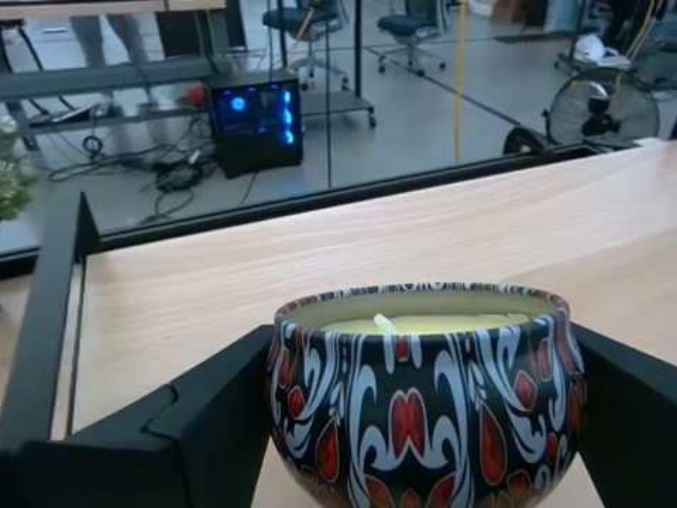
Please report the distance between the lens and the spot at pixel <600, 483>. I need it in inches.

Its depth is about 3 inches.

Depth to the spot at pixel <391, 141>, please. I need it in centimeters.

The camera is 255 centimeters from the spot at pixel <391, 141>.

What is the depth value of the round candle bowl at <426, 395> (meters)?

I'd say 0.06 meters.

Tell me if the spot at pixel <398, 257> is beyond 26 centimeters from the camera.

no

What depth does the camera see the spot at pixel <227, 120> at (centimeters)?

The depth is 234 centimeters.

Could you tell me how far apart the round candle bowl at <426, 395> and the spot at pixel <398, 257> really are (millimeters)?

About 136 millimeters.

